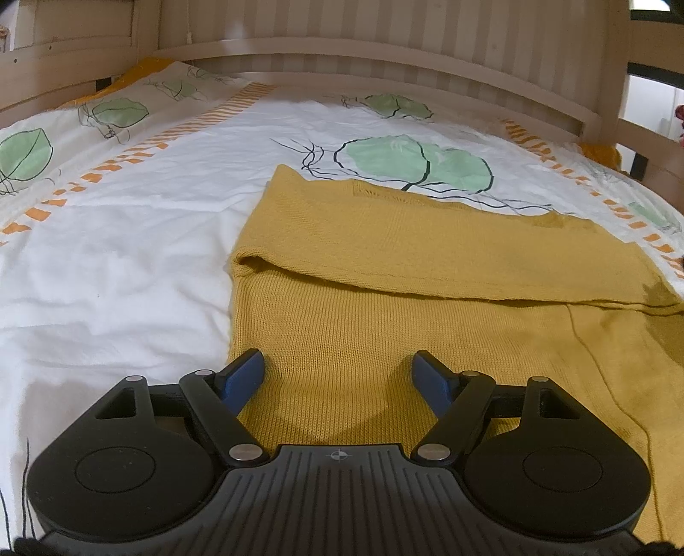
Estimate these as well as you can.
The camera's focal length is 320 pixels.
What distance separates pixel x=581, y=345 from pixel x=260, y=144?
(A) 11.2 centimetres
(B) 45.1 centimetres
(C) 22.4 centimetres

(B) 45.1 centimetres

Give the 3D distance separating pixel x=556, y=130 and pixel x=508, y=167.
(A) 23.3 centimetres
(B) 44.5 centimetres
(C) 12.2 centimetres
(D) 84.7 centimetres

(D) 84.7 centimetres

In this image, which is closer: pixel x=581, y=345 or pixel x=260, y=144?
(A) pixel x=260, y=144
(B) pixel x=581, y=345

(B) pixel x=581, y=345

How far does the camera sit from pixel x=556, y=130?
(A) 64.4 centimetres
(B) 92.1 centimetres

(B) 92.1 centimetres

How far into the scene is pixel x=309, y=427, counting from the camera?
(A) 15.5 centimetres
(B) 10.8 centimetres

(B) 10.8 centimetres

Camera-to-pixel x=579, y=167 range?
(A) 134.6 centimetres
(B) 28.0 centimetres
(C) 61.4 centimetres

(C) 61.4 centimetres

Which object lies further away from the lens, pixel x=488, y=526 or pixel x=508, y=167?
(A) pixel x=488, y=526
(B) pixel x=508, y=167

(B) pixel x=508, y=167

